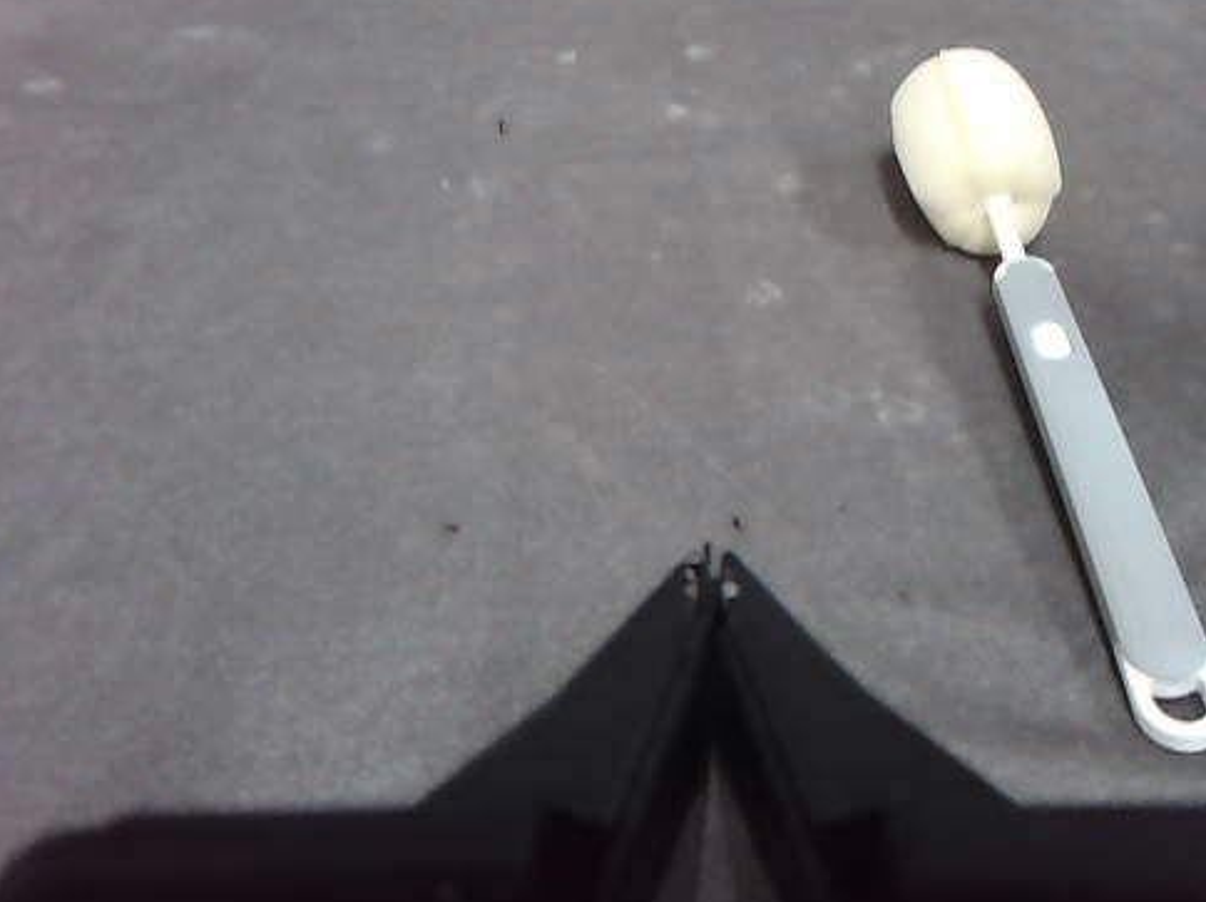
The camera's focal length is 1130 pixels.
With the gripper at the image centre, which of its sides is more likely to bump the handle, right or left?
Right

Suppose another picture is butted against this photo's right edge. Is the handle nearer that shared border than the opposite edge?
Yes

